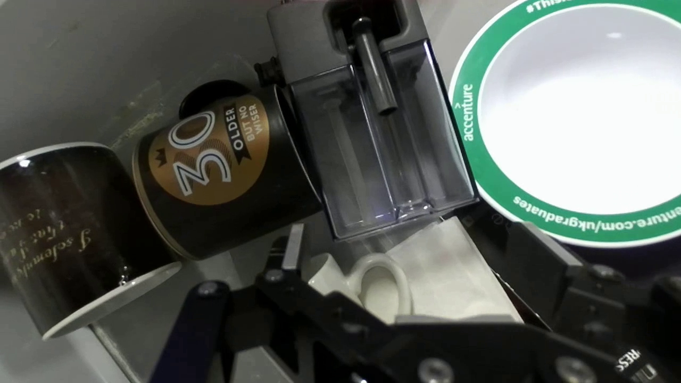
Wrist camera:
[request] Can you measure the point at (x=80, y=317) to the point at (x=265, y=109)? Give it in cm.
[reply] 16.0 centimetres
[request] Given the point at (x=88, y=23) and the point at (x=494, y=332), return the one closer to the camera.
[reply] the point at (x=494, y=332)
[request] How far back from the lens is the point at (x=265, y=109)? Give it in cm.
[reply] 20.0 centimetres
